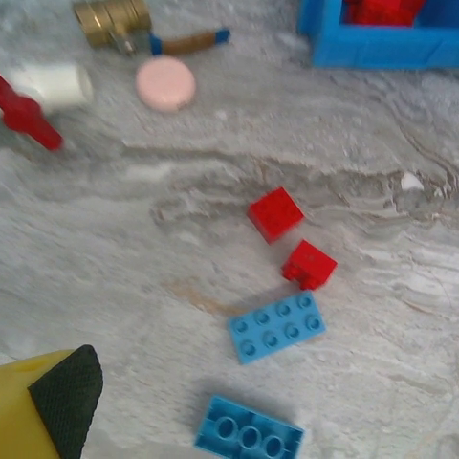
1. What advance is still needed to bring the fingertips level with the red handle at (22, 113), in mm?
195 mm
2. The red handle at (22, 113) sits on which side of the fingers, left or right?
left
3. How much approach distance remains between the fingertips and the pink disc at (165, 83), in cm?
26.2 cm
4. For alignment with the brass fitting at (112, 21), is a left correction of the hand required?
yes
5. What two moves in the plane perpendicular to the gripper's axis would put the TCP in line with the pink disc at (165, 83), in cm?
left by 9.4 cm, up by 4.8 cm
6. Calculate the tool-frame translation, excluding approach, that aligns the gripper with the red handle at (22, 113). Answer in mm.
left by 177 mm, up by 34 mm
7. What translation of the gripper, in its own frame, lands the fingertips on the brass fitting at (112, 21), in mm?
left by 139 mm, up by 95 mm, forward by 283 mm
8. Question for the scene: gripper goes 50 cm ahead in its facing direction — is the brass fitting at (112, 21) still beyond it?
no
